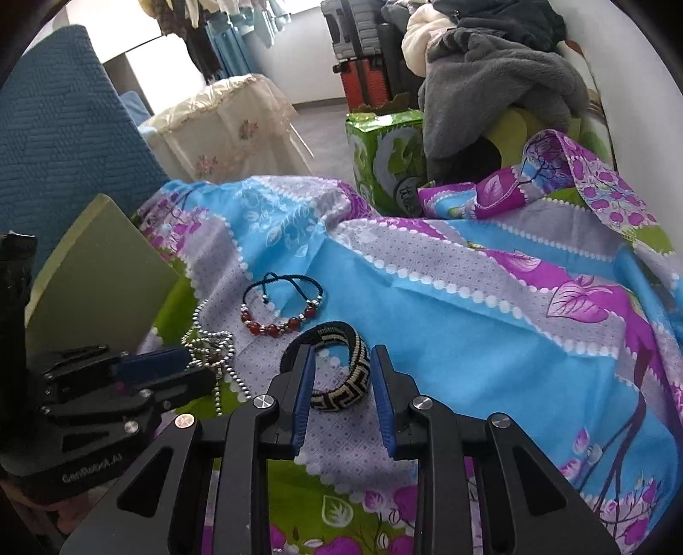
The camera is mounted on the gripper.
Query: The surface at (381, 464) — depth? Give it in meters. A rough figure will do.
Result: 0.10 meters
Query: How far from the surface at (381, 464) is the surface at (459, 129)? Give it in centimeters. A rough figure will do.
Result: 45 centimeters
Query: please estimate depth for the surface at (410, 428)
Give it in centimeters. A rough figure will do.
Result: 7 centimeters
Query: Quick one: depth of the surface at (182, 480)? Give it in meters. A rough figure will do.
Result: 0.04 meters
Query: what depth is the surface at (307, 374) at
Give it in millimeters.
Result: 98 millimeters
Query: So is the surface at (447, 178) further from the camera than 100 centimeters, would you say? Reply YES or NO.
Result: NO
